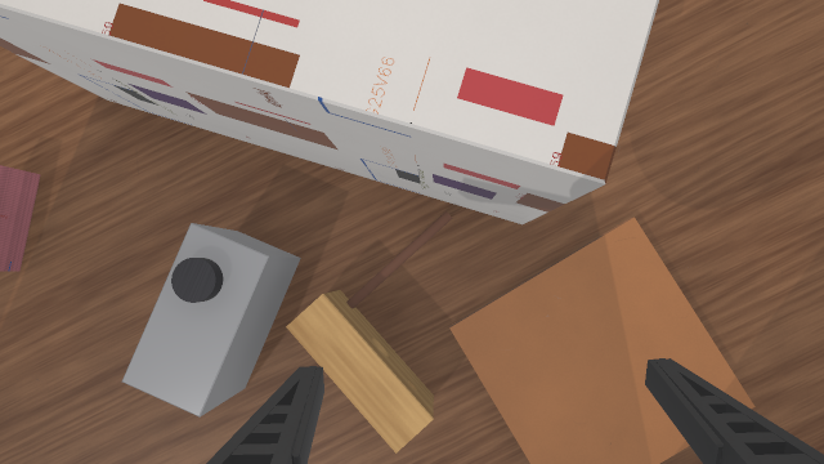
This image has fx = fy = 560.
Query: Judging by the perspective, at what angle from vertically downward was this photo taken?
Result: Approximately 4°
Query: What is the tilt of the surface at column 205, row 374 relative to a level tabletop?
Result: Approximately 0°
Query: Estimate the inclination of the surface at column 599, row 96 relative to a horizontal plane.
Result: Approximately 0°
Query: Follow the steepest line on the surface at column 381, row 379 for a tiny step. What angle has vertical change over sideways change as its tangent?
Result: Approximately 0°
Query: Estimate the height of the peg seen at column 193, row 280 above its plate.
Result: Approximately 0.3 inches
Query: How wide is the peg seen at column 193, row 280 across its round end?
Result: Approximately 0.7 inches
